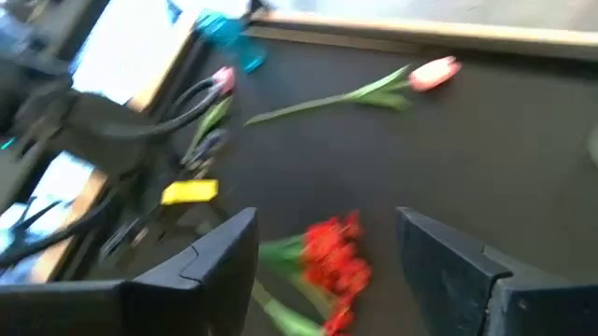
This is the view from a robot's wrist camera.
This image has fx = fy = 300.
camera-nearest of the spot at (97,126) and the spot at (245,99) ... spot at (97,126)
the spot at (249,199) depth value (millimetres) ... 506
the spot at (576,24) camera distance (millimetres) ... 359
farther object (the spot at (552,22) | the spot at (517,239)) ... spot at (552,22)
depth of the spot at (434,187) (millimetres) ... 380
